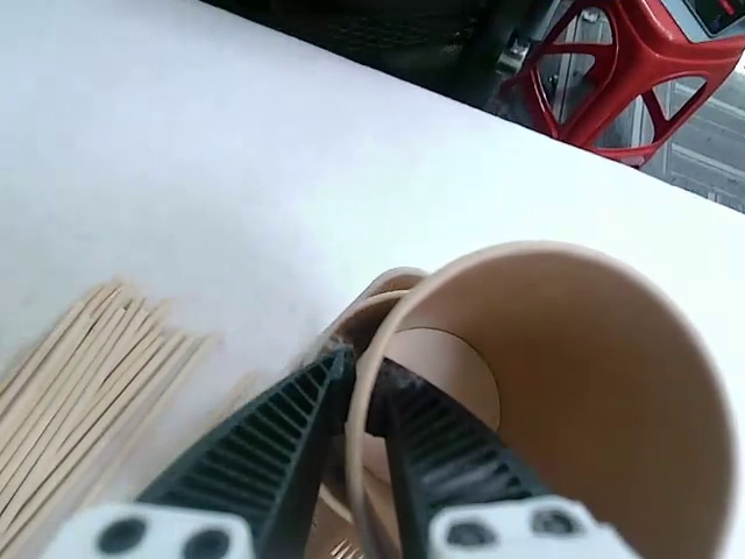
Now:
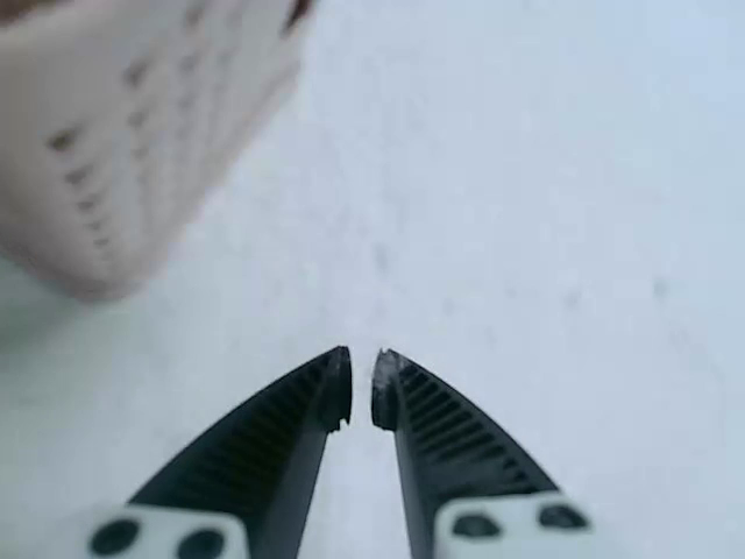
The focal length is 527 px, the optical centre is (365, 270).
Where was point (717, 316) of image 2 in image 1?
out of view
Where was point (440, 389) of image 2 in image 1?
on the gripper
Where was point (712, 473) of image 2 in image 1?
out of view
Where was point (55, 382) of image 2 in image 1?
out of view
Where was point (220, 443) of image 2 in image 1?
on the gripper
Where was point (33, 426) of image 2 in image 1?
out of view
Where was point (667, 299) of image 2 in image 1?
out of view
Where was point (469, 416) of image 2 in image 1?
on the gripper
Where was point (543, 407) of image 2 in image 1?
out of view
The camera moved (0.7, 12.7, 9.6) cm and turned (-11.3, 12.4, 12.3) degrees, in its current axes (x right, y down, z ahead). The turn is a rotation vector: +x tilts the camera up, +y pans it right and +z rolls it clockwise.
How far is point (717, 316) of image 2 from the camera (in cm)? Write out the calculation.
In image 1: out of view, so can't triangulate
Estimated depth ~ 29.9 cm
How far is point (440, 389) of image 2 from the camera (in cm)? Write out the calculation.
In image 1: it moves with the camera, so can't triangulate
Estimated depth ~ 11.5 cm
